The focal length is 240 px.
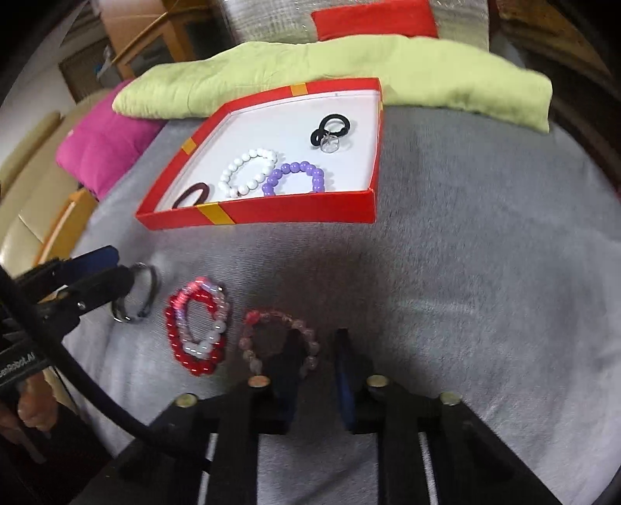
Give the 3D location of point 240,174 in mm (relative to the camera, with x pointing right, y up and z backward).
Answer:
(-78, 105, -227)

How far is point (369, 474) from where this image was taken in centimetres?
8.8

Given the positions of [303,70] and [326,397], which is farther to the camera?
[303,70]

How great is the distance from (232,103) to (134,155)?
0.965 ft

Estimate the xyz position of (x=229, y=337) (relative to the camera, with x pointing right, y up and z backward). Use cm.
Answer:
(-5.4, -4.0, -14.1)

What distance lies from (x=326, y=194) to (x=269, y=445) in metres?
0.153

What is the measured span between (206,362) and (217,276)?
66 mm

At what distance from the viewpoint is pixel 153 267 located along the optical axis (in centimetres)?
19.4

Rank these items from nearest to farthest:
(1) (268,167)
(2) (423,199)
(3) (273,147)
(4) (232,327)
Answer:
(4) (232,327) → (2) (423,199) → (1) (268,167) → (3) (273,147)

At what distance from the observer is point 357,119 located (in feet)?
0.766

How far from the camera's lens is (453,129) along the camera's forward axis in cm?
21.6

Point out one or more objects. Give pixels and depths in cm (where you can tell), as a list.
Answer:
- magenta cushion (104, 136)
- red cushion (376, 19)
- red box (294, 211): 16.7 cm
- white bead bracelet (248, 171)
- dark red bangle (192, 196)
- metal bangle (145, 295)

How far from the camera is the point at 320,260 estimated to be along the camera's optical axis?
15.5 cm

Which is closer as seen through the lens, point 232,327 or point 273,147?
point 232,327

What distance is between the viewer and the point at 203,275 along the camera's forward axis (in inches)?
6.78

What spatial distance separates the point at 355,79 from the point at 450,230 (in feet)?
0.908

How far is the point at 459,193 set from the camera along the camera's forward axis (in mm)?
163

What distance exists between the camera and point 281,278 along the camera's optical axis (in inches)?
6.09
